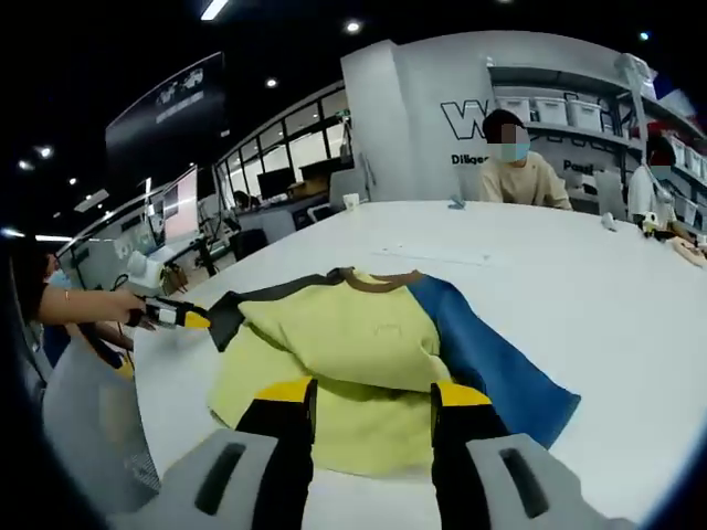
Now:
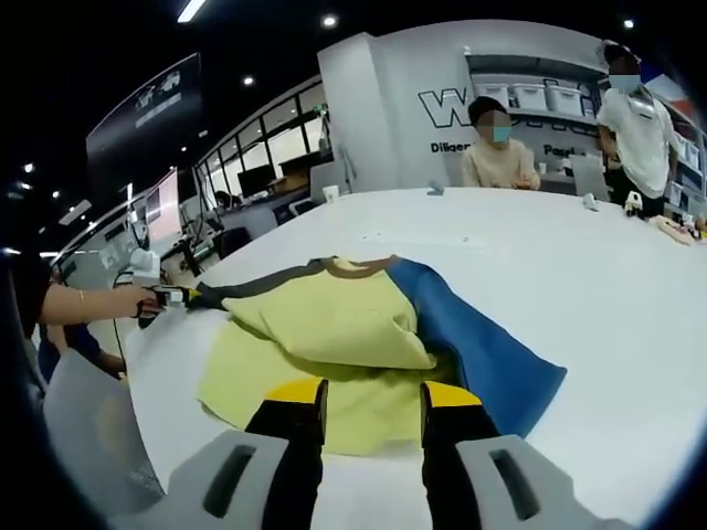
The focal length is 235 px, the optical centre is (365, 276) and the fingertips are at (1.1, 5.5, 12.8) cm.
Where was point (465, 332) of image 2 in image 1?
[485, 355]
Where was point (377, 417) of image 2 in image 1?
[395, 439]
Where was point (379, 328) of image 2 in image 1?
[399, 346]
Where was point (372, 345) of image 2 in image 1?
[392, 363]
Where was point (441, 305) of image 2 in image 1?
[462, 325]
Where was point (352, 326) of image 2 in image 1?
[375, 345]
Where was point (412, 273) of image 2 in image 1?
[434, 290]
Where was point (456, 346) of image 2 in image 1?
[477, 369]
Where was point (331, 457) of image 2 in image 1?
[348, 477]
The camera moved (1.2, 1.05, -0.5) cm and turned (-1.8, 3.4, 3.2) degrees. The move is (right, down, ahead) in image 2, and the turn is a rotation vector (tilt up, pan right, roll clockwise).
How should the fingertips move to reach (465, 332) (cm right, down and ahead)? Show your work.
Same point in image 1: (485, 355)
Lens distortion: too large to triangulate
Estimated depth: about 22.3 cm
Right of the camera: about 10.4 cm
Down from the camera: about 5.9 cm
Offset = (right, down, depth) - fingertips = (10.4, 5.9, 22.3) - (1.1, 5.5, 12.8) = (9.3, 0.4, 9.5) cm
If I closed now, would that point be between the fingertips? no
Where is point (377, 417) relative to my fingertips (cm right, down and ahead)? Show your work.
Same point in image 1: (395, 439)
Lens distortion: too large to triangulate
Estimated depth: about 17.2 cm
Right of the camera: about 1.0 cm
Down from the camera: about 12.0 cm
Offset = (right, down, depth) - fingertips = (1.0, 12.0, 17.2) - (1.1, 5.5, 12.8) = (-0.1, 6.5, 4.4) cm
If I closed now, would that point be between the fingertips? no
